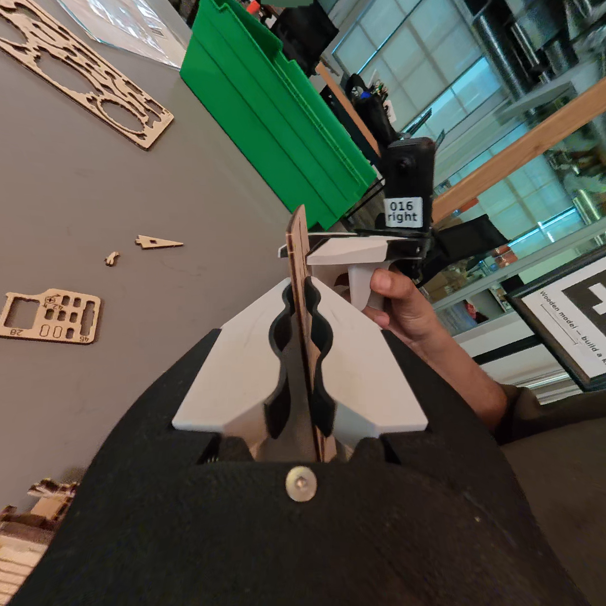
### What's the distance to the small slotted panel at (48, 315) from the camera position?
(A) 13.3 centimetres
(B) 19.3 centimetres
A

### What is the depth value of the grey table at (91, 191)?
(A) 18.3 centimetres
(B) 9.4 centimetres
A

### What is the direct line distance between the grey table at (91, 191) and the spot at pixel (270, 360)?
(A) 57.4 centimetres
(B) 19.3 centimetres
(C) 33.3 centimetres
(D) 11.2 centimetres
B

### From where this photo was taken, how far away is the green bin at (264, 106)?
(A) 33.1 centimetres
(B) 21.1 centimetres
(C) 81.2 centimetres
(D) 51.8 centimetres
A

### Check whether the distance from the camera to the spot at pixel (232, 330) exceeds 20 centimetres.
(A) No
(B) Yes
A

### What distance is the spot at pixel (270, 360) from the camera at?
(A) 8.2 centimetres
(B) 17.0 centimetres
A

